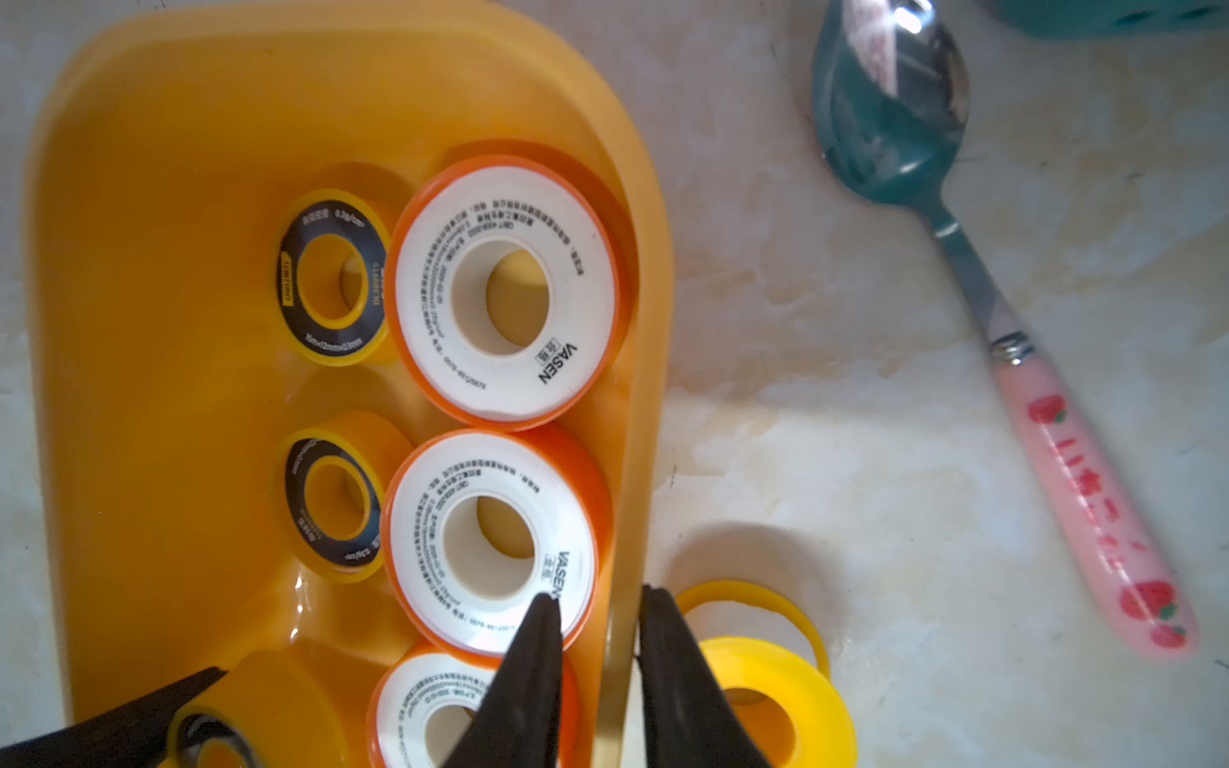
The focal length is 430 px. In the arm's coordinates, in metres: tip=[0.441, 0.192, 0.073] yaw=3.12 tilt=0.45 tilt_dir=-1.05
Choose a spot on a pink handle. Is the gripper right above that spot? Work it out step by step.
Pink handle: pixel (1089, 506)
Where the gripper would land: (604, 617)
Error right in the image ~ 0.117 m
Error up in the image ~ 0.018 m
Image right, in the arm's axes = (cos(yaw), sin(yaw)) = (cos(3.12), sin(3.12)) = (-1.000, 0.022)
Image up, in the arm's axes = (-sin(yaw), cos(yaw)) = (-0.022, -1.000)
Move = error right * image right + error up * image up = 0.117 * (-1.000, 0.022) + 0.018 * (-0.022, -1.000) = (-0.117, -0.015) m
Goal = tip + move = (0.441, 0.192) + (-0.117, -0.015) = (0.324, 0.177) m
Distance to move = sqrt((-0.117)**2 + (-0.015)**2) = 0.118 m
Lined up (within 0.02 m)? 0.118 >= 0.02, so no
